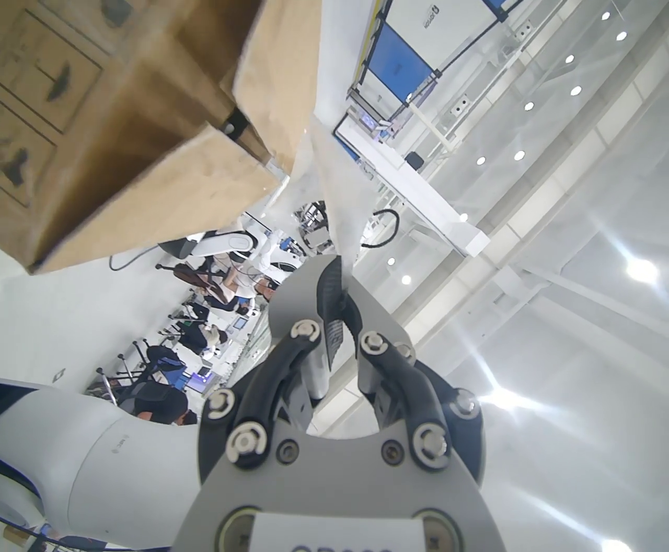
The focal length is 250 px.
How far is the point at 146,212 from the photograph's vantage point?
14.9 centimetres

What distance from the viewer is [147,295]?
2.699 m

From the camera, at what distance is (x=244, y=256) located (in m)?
2.168

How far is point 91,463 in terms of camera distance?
387 mm

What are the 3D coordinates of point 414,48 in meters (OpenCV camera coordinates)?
(0.878, -2.750, 2.869)

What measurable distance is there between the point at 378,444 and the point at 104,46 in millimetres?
178

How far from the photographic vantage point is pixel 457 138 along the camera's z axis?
545.2 centimetres

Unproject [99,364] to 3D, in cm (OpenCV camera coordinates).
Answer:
(-270.1, 99.1, 262.3)

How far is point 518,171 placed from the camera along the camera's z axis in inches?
194.28

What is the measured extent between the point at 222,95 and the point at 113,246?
0.129 metres

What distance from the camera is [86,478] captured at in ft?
1.219

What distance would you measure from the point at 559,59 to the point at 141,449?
7823 millimetres

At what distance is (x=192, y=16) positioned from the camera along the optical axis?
102 mm

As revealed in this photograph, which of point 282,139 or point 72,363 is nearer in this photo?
point 282,139

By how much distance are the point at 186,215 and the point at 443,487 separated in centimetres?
24.3

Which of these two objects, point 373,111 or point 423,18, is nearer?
point 423,18

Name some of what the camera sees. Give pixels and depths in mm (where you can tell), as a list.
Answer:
- tape (334, 183)
- box (157, 130): 138 mm

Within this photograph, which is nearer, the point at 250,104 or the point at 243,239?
the point at 250,104
